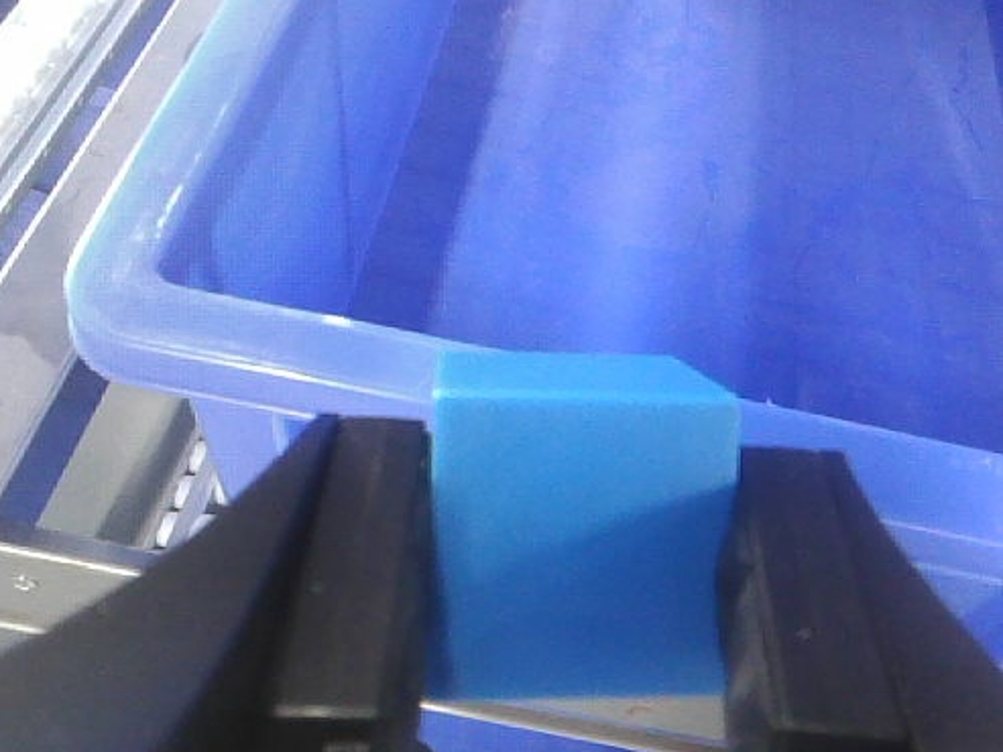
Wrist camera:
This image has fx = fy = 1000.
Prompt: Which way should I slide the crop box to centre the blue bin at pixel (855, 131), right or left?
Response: right

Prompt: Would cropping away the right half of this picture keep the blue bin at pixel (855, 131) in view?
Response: no

